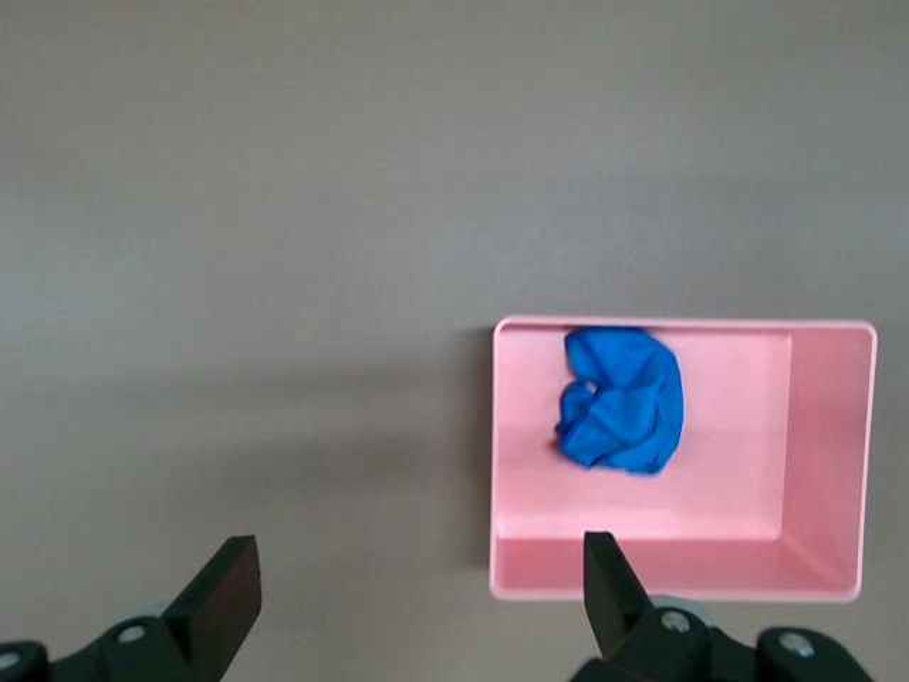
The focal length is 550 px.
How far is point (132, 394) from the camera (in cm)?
56.5
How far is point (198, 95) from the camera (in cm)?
54.1
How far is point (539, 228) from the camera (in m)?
0.551
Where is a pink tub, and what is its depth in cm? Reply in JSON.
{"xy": [737, 425], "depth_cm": 56.5}
